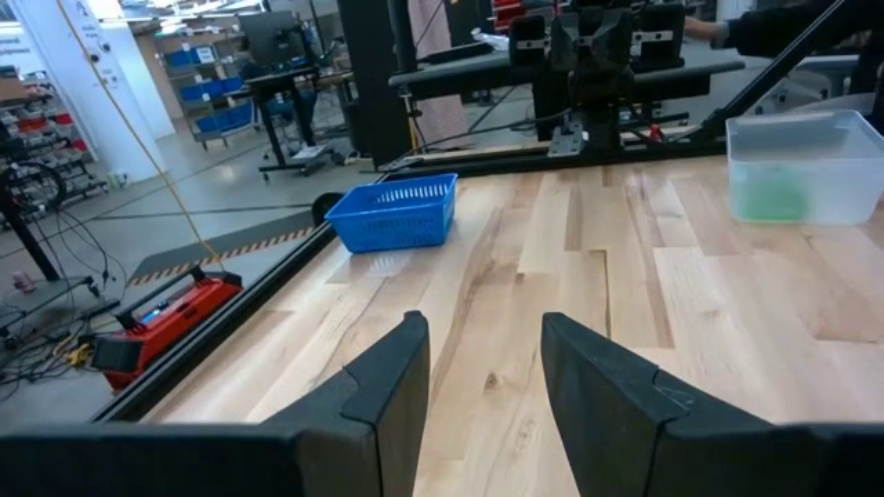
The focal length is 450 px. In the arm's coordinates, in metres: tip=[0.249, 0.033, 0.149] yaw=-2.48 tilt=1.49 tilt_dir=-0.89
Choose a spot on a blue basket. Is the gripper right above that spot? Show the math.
Blue basket: at (394, 214)
Spot straight below the gripper: below the image
Gap right in the image: about -0.091 m
Gap up in the image: about 0.401 m
Image right, in the arm's axes = (cos(yaw), sin(yaw)) = (cos(-2.48), sin(-2.48)) = (-0.789, -0.614)
Image up, in the arm's axes = (-sin(yaw), cos(yaw)) = (0.614, -0.789)
Move = gap right * image right + gap up * image up = -0.091 * (-0.789, -0.614) + 0.401 * (0.614, -0.789) = (0.318, -0.261) m
Target = tip + move = (0.249, 0.033) + (0.318, -0.261) = (0.567, -0.228) m
Distance to move = sqrt(0.318^2 + (-0.261)^2) = 0.411 m
Lined up (within 0.02 m)? 0.411 >= 0.02, so no
